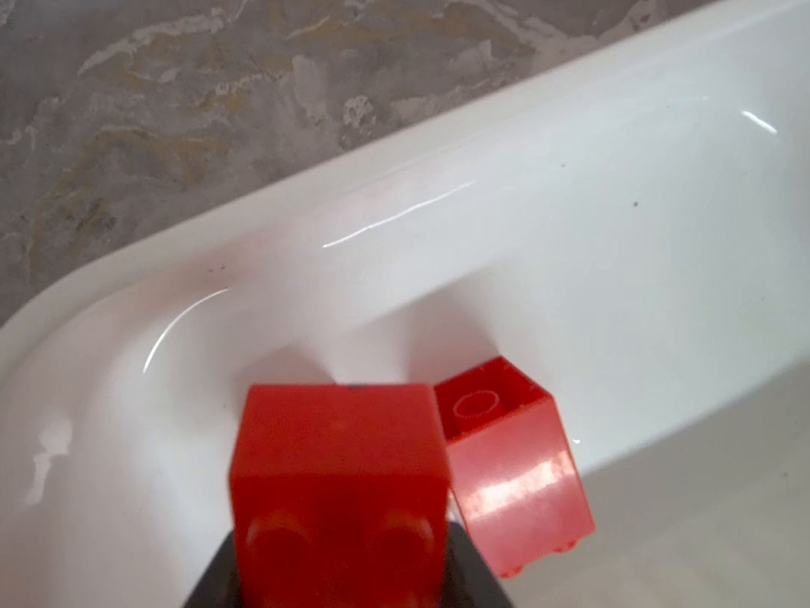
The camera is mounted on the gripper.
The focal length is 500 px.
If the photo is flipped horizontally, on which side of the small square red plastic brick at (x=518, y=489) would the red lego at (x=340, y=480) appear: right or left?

Right.

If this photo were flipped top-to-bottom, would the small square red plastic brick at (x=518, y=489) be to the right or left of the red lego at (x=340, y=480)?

Right.

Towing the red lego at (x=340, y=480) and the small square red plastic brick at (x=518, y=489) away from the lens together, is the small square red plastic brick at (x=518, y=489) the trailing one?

No.

